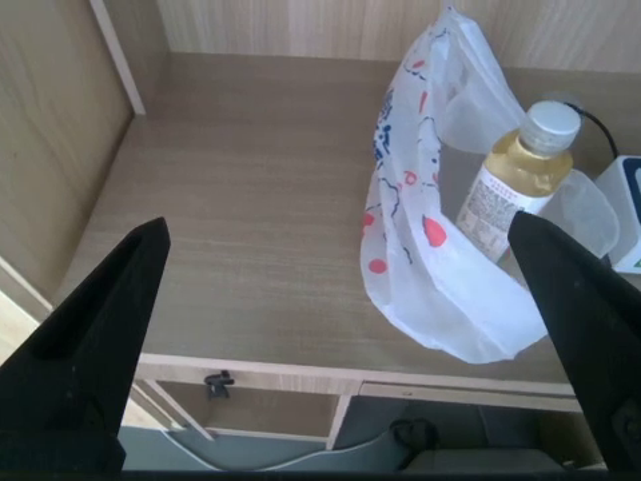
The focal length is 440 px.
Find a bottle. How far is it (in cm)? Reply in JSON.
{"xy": [526, 167], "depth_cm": 34.9}
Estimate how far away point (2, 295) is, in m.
0.426
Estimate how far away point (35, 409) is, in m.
0.071
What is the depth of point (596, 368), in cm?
9.1
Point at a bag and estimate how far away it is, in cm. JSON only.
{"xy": [444, 293], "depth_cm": 38.8}
